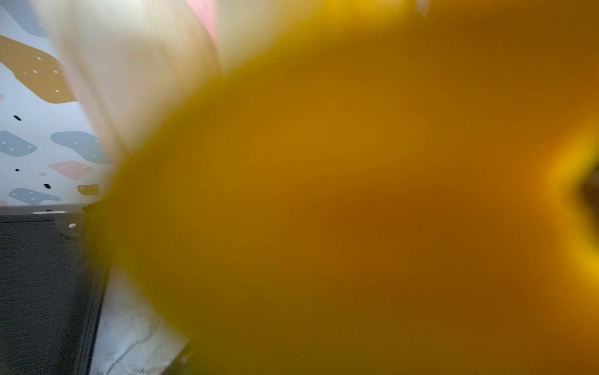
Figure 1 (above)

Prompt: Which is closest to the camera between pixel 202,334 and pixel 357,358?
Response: Pixel 357,358

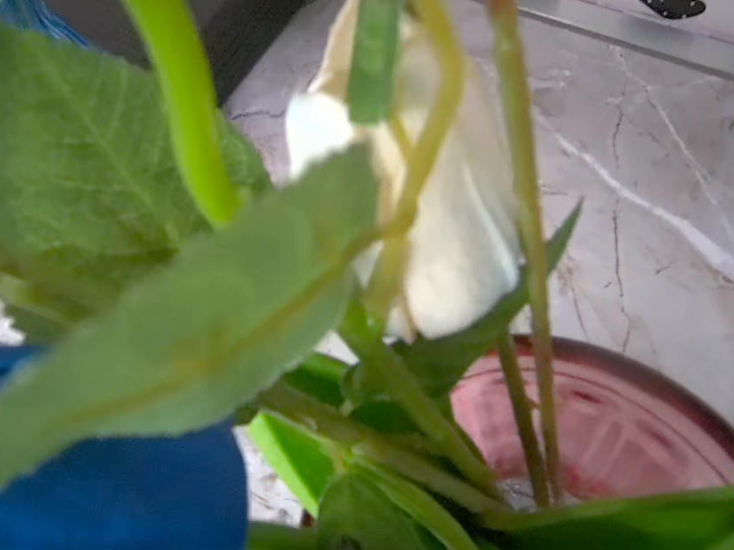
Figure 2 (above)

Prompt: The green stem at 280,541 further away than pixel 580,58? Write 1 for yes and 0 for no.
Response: 0

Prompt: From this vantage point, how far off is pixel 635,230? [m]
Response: About 0.366 meters

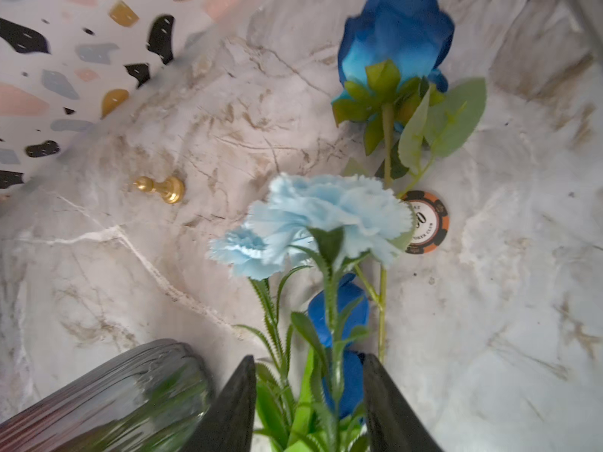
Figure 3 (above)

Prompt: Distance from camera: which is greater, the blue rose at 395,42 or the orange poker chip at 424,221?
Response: The orange poker chip

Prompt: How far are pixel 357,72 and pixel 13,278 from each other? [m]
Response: About 0.528 meters

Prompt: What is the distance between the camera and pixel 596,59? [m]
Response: About 0.135 meters

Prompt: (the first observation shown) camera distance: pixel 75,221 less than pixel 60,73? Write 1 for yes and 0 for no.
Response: 0

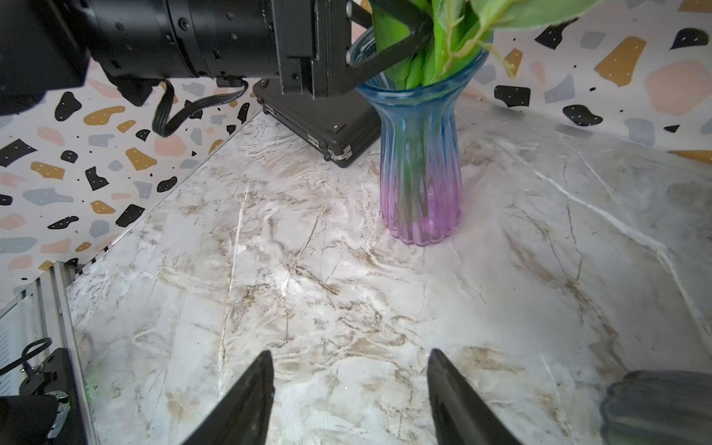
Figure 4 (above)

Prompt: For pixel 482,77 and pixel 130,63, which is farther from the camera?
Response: Pixel 482,77

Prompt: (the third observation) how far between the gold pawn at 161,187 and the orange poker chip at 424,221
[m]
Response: About 0.226 meters

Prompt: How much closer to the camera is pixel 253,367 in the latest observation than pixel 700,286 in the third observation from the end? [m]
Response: 0.264 meters

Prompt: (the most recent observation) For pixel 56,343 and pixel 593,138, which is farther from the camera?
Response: Pixel 56,343

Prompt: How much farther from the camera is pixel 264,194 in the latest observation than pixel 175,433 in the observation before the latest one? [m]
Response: 0.273 meters

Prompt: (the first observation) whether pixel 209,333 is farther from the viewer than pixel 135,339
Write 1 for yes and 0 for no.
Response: 0

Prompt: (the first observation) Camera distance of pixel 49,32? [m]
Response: About 0.174 meters

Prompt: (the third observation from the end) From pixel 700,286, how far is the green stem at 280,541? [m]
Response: About 0.316 meters

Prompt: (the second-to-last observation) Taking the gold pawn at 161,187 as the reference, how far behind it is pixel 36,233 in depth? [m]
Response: About 0.121 meters

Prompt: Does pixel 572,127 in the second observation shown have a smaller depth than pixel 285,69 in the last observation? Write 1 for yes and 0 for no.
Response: 0

